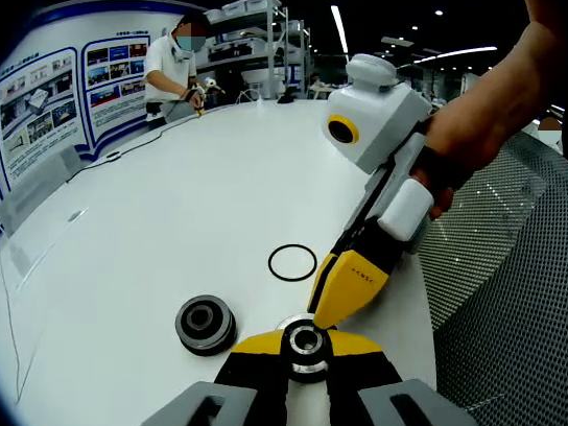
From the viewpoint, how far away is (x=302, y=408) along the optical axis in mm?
91

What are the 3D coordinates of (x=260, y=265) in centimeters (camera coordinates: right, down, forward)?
(-2.1, 4.7, 19.4)

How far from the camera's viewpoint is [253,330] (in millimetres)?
141

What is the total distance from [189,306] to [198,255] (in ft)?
0.251

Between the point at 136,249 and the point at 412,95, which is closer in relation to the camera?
the point at 412,95

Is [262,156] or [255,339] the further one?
[262,156]

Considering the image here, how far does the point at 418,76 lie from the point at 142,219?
6.946 meters

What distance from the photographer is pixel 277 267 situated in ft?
0.624

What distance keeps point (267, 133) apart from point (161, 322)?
55.5 centimetres

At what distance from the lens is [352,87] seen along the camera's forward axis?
0.474 feet

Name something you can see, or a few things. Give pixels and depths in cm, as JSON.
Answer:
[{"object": "small metal wheel", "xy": [306, 341], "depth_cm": 11.6}]

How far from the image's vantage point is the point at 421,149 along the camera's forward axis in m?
0.114

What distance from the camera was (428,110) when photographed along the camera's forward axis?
12.6cm

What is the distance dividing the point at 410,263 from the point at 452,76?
288.29 inches

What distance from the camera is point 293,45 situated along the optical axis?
9.379ft

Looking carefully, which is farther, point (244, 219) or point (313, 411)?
point (244, 219)

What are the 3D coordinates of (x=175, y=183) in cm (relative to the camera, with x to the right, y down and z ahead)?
(-19.6, -5.6, 36.5)

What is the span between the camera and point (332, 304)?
0.114 metres
